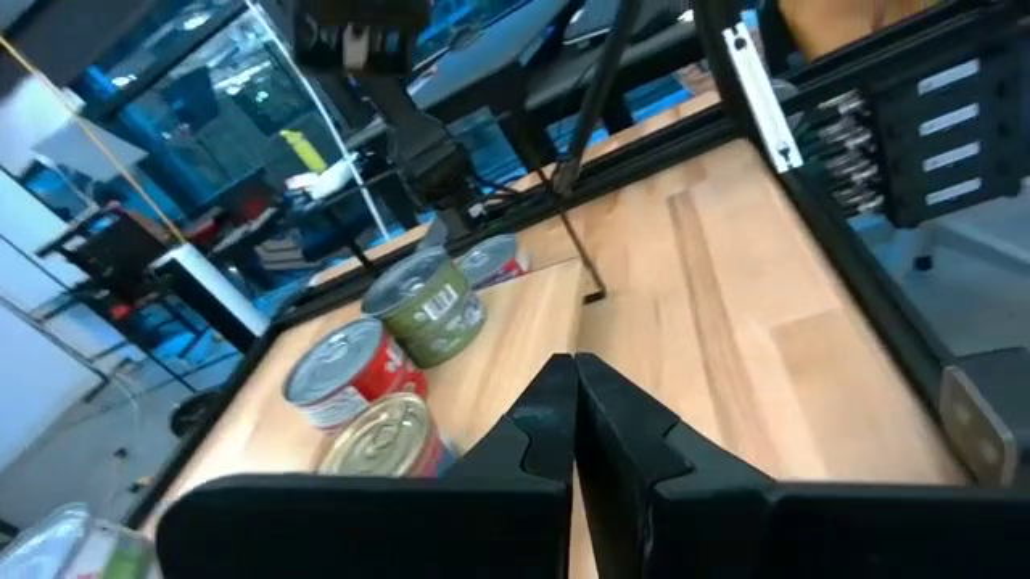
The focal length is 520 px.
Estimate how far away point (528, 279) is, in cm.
45.9
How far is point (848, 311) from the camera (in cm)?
32.5
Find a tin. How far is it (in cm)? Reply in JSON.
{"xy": [356, 369], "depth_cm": 33.6}
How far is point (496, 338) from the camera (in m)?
0.411
